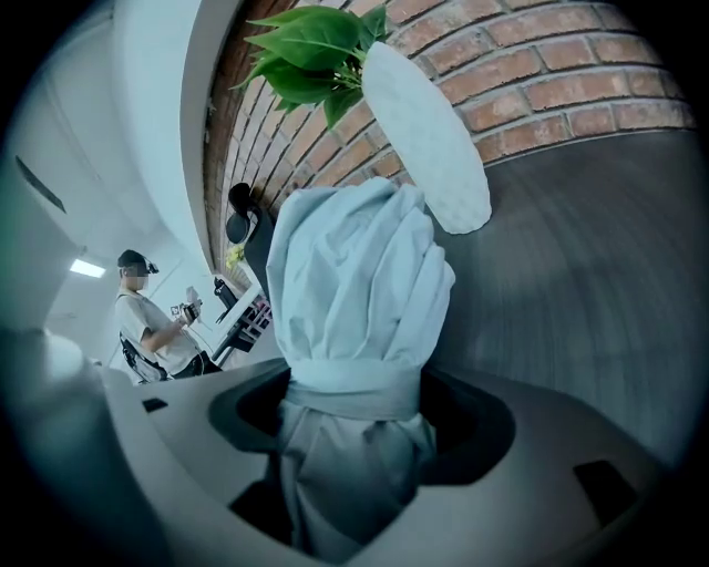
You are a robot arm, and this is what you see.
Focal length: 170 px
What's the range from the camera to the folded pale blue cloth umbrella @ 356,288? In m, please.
about 0.067 m
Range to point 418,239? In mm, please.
about 73 mm
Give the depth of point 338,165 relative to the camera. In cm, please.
about 38.0 cm
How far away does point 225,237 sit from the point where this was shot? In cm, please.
about 120.0 cm
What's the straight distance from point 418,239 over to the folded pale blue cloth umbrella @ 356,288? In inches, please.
about 1.4 in
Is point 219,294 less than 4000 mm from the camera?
yes
